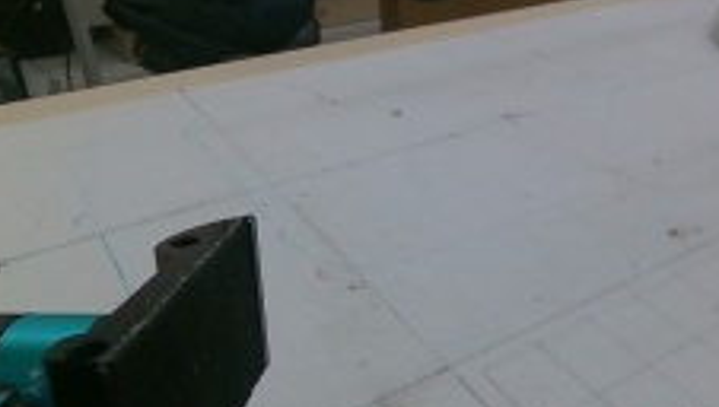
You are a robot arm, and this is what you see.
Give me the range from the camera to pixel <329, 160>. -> ~31.3 cm
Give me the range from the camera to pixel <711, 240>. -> ~23.4 cm
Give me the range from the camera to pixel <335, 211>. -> ~27.2 cm
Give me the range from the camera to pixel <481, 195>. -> ~27.6 cm
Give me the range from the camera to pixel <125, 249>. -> ~26.0 cm
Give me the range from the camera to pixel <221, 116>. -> ~36.9 cm
